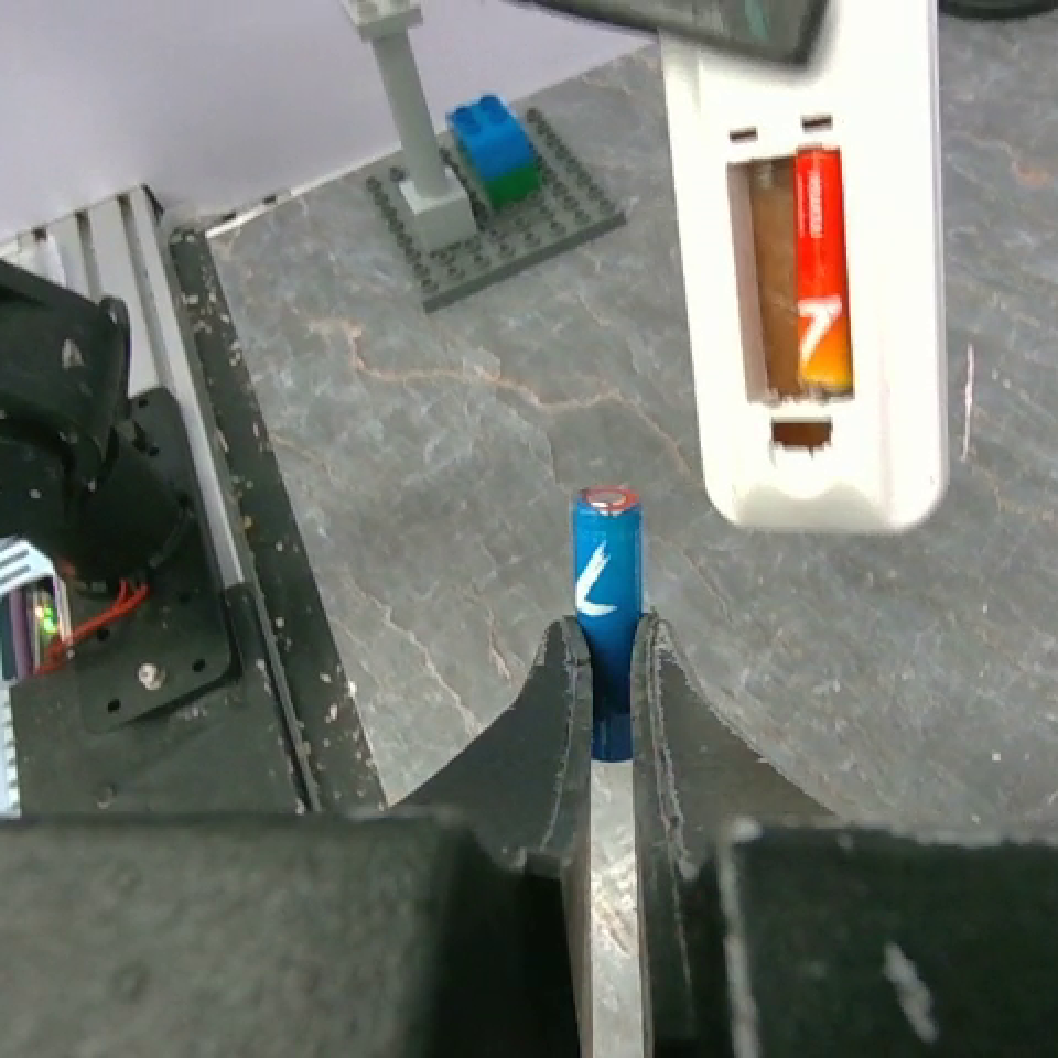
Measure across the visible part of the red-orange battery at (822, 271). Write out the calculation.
True span ~ 4.3 cm
Opposite edges: (819, 148), (826, 395)
Span in pixels = sqrt((826 - 819)**2 + (395 - 148)**2) = 247 px
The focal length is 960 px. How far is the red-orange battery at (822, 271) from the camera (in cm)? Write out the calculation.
Depth = focal length * true span / span in pixels = 960 * 4.3 / 247 = 16.7 cm
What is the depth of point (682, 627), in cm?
40.6
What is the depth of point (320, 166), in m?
0.692
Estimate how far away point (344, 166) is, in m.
0.694
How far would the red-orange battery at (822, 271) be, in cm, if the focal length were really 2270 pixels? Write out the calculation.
Depth = focal length * true span / span in pixels = 2270 * 4.3 / 247 = 39.5 cm
